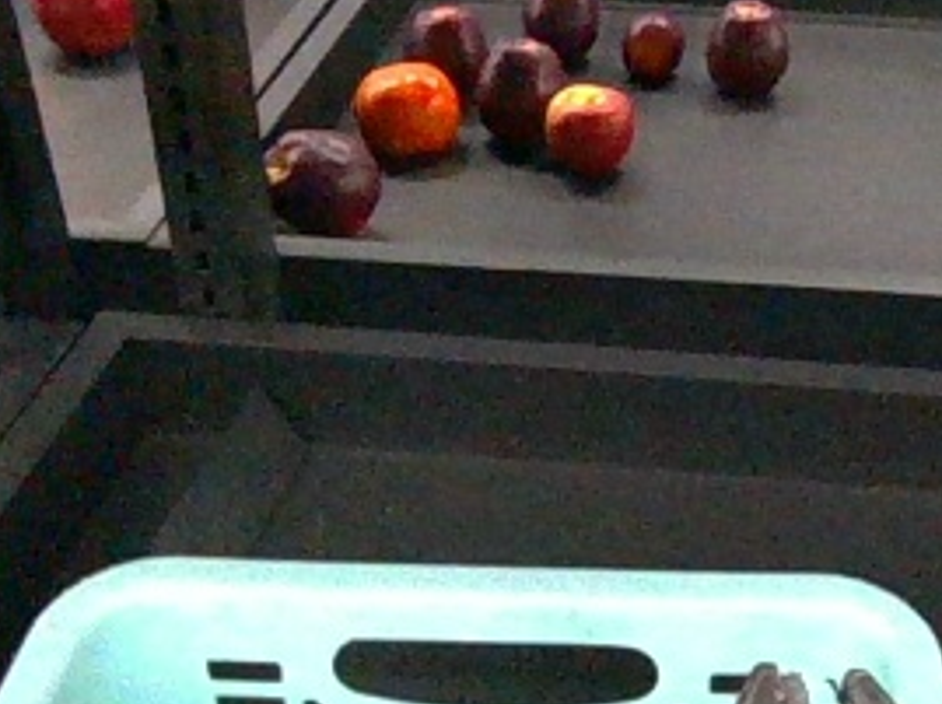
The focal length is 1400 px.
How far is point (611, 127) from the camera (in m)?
1.159
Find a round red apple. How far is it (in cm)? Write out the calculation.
Position in the image: (593, 117)
Opposite edges: (591, 85), (591, 180)
Span in pixels = 180 - 85 = 95 px
Real span ≈ 7.8 cm
Distance from the camera = focal length * real span / span in pixels = 1400 * 7.8 / 95 = 114.9 cm
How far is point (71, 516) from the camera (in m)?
0.754
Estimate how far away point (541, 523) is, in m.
0.799
